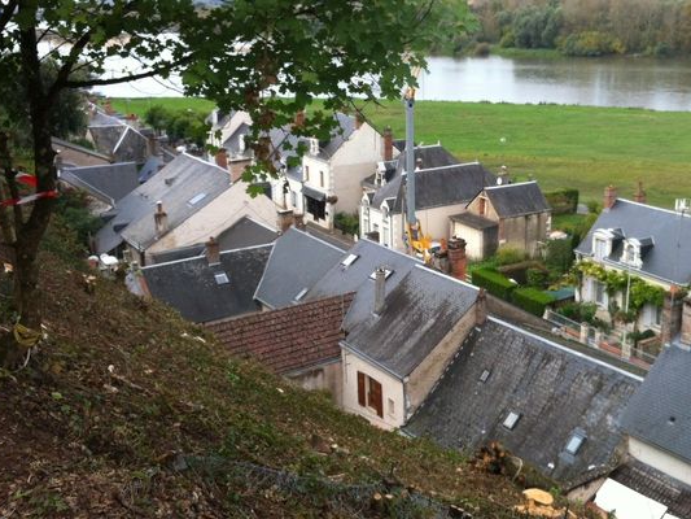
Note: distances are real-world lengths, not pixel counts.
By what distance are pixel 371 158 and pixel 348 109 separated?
131ft

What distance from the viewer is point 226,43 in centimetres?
584

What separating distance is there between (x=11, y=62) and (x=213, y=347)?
26.8 ft

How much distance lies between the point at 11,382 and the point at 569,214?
46.1 metres

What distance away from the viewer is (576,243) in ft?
128

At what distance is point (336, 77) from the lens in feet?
19.9

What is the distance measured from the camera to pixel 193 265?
87.5 ft

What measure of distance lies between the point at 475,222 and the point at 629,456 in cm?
2432

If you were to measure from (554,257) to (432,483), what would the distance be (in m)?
29.6

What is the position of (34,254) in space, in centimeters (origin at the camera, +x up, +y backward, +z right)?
(4, -679, -252)

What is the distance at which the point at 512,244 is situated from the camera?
39890 mm

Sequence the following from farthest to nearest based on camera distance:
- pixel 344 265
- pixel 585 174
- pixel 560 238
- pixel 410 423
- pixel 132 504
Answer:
pixel 585 174 > pixel 560 238 > pixel 344 265 > pixel 410 423 > pixel 132 504

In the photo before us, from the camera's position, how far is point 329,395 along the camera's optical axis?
20.6 meters

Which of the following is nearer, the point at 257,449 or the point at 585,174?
the point at 257,449

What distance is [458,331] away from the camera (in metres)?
19.9

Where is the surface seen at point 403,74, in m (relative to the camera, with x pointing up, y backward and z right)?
(1.29, -5.82, 0.41)

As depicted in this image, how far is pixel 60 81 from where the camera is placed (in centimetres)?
632

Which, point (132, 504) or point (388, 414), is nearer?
point (132, 504)

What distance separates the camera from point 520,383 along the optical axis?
60.4 feet

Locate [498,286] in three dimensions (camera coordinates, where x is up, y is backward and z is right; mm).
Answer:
(-1098, -34438, 6319)

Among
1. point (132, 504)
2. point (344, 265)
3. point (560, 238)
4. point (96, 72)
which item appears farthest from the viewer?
point (560, 238)

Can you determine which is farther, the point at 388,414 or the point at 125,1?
the point at 388,414

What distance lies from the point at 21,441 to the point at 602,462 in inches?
499
